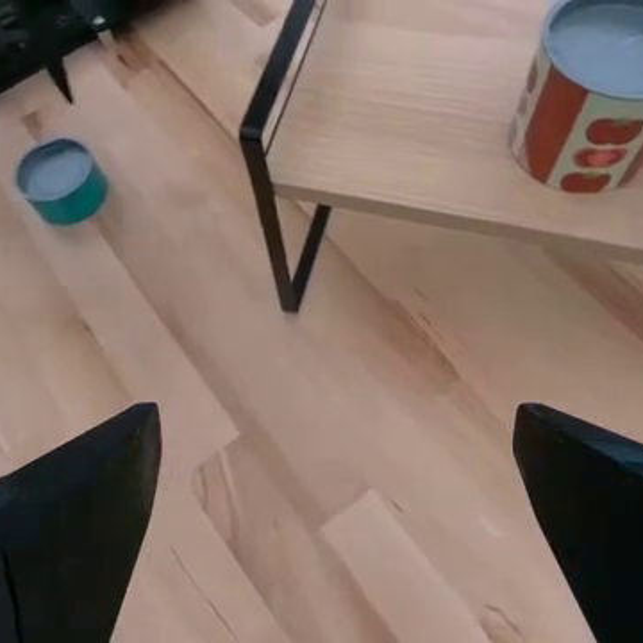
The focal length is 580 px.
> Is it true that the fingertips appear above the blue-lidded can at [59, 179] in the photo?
no
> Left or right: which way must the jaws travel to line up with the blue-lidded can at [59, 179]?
left
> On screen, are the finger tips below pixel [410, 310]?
yes
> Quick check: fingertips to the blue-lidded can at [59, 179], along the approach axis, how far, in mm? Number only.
374
